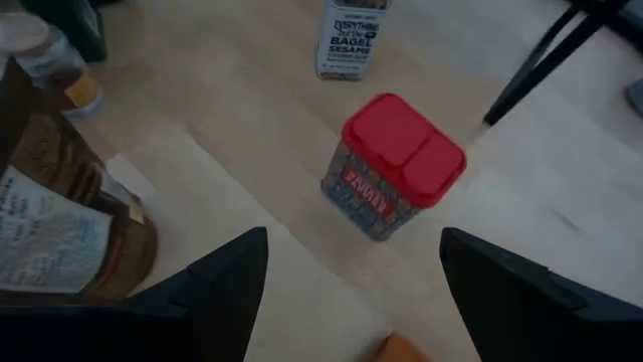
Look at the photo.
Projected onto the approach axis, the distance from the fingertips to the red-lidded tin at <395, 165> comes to 7 centimeters.
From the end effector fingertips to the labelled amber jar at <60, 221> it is 12 centimeters.
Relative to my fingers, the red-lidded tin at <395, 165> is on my right.
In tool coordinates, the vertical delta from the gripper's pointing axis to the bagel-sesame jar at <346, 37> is 7 centimeters up.
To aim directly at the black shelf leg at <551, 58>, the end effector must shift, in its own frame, up.
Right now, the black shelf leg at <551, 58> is 22 centimeters from the gripper tips.
